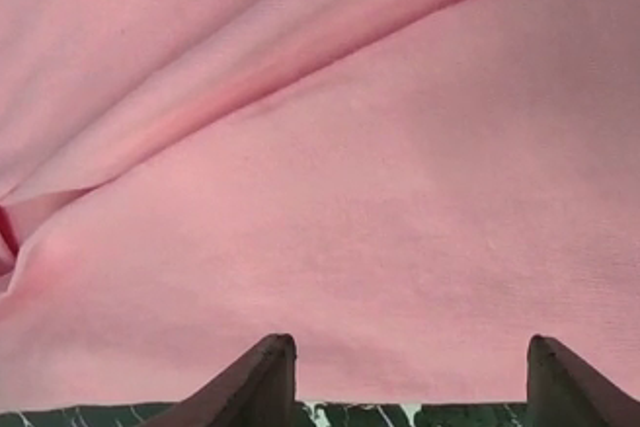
How far off is the pink cloth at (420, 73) from whoever took this picture? Report lengths in centimetres. Answer in JSON. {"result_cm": 19.0}
How far must I translate sideways so my jaws align with the pink cloth? Report lengths in centimetres. Answer in JSON. Count right as positive. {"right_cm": 0.3}
